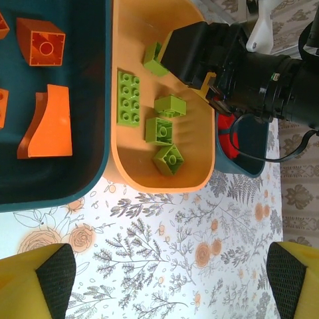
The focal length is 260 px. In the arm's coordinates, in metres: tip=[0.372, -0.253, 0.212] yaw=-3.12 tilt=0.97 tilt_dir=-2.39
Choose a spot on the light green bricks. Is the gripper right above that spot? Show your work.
Light green bricks: pixel (163, 129)
Where the gripper would land: (7, 222)
Offset right in the image ≈ 0.169 m
Offset up in the image ≈ 0.106 m
Image right, in the arm's axes = (cos(yaw), sin(yaw)) = (cos(-3.12), sin(-3.12)) = (-1.000, -0.022)
Image up, in the arm's axes = (-sin(yaw), cos(yaw)) = (0.022, -1.000)
Move = offset right * image right + offset up * image up = 0.169 * (-1.000, -0.022) + 0.106 * (0.022, -1.000) = (-0.167, -0.110) m
New position = tip + move = (0.372, -0.253) + (-0.167, -0.110) = (0.205, -0.363) m
Distance to move = sqrt((-0.167)^2 + (-0.110)^2) = 0.200 m
Lined up (within 0.02 m)? 0.200 >= 0.02, so no
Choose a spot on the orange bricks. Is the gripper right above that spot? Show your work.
Orange bricks: pixel (47, 122)
Where the gripper would land: (7, 222)
Offset right in the image ≈ 0.015 m
Offset up in the image ≈ 0.085 m
Image right, in the arm's axes = (cos(yaw), sin(yaw)) = (cos(-3.12), sin(-3.12)) = (-1.000, -0.022)
Image up, in the arm's axes = (-sin(yaw), cos(yaw)) = (0.022, -1.000)
Move = offset right * image right + offset up * image up = 0.015 * (-1.000, -0.022) + 0.085 * (0.022, -1.000) = (-0.013, -0.085) m
New position = tip + move = (0.372, -0.253) + (-0.013, -0.085) = (0.359, -0.338) m
Distance to move = sqrt((-0.013)^2 + (-0.085)^2) = 0.086 m
Lined up (within 0.02 m)? 0.086 >= 0.02, so no
